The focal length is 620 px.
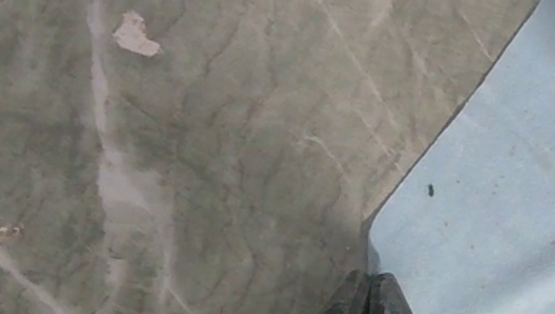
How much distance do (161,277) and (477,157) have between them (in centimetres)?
8.4

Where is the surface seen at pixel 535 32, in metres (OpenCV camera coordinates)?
(0.071, -0.035, 0.163)

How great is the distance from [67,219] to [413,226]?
0.079 meters

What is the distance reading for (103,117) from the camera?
0.140 meters

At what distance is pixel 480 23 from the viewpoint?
6.28 inches

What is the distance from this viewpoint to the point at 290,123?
0.487 feet

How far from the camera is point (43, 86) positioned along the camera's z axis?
138 millimetres

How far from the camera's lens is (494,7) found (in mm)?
160

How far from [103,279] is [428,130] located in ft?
0.275

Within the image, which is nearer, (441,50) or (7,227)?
(7,227)

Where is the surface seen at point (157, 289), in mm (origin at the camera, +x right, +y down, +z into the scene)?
(-26, 29, 141)

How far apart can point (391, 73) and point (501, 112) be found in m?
0.033

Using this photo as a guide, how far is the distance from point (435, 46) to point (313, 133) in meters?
0.040

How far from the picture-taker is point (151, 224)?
142 millimetres

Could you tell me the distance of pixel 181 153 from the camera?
0.470ft

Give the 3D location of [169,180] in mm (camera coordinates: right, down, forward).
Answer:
(-23, 6, 142)

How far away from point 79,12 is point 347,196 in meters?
0.070

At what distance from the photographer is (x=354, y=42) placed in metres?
0.152

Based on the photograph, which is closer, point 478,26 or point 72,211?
point 72,211

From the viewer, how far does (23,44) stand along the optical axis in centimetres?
13.8

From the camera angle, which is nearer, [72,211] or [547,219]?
[72,211]
